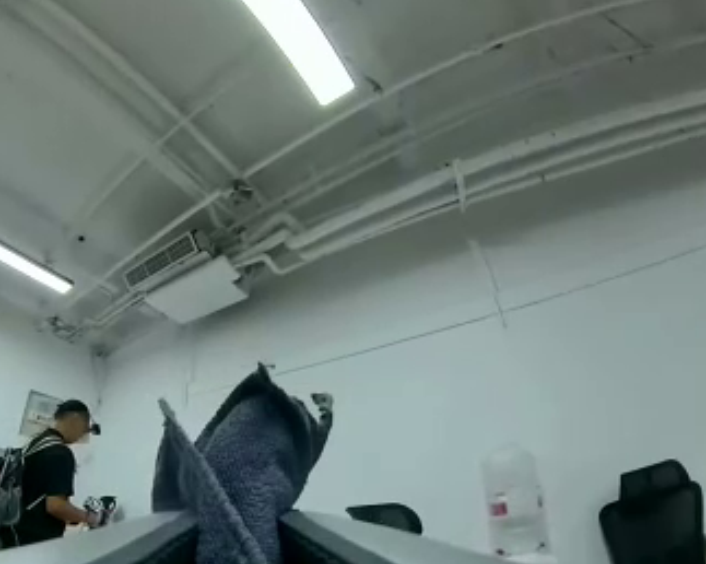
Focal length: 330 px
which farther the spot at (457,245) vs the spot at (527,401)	The spot at (457,245)
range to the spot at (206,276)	2.46 m
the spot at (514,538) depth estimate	1.24 m
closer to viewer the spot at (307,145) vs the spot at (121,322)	The spot at (307,145)
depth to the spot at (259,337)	2.74 m
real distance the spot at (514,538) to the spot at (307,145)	2.75 m
